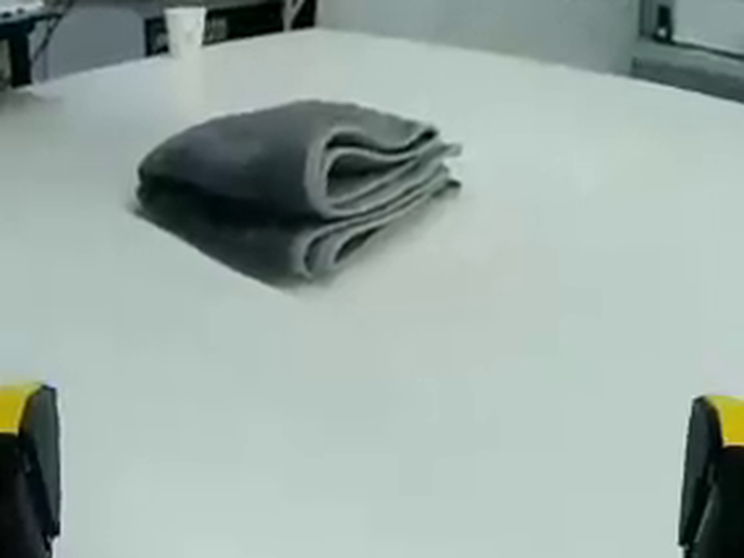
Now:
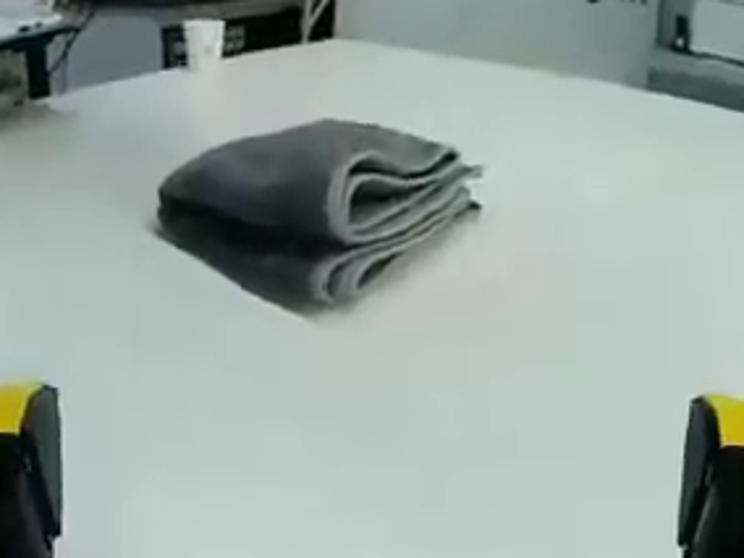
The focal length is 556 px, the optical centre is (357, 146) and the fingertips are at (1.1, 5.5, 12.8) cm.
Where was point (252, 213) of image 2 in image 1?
[234, 188]
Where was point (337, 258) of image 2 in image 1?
[315, 231]
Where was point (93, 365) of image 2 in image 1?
[79, 355]
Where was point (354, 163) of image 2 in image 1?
[332, 137]
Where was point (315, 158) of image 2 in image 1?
[294, 133]
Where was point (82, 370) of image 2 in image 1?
[69, 361]
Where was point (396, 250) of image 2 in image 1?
[375, 224]
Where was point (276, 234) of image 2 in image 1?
[258, 210]
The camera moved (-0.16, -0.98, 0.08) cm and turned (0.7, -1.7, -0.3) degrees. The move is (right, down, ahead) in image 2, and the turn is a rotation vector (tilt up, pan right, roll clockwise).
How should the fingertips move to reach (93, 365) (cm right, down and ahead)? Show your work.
Same point in image 1: (79, 355)
Lens distortion: too large to triangulate
Estimated depth ≈ 24.9 cm
Right of the camera ≈ -13.7 cm
Down from the camera ≈ 11.3 cm
From the fingertips = (right, down, depth) - fingertips = (-13.7, 11.3, 24.9) - (1.1, 5.5, 12.8) = (-14.8, 5.8, 12.1) cm
Between the fingers? no
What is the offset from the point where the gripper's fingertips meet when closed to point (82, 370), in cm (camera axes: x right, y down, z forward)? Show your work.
Same point in image 1: (69, 361)
Lens distortion: too large to triangulate
Estimated depth ≈ 24.4 cm
Right of the camera ≈ -14.1 cm
Down from the camera ≈ 11.5 cm
From the fingertips = (right, down, depth) - fingertips = (-14.1, 11.5, 24.4) - (1.1, 5.5, 12.8) = (-15.2, 6.0, 11.6) cm
Between the fingers? no
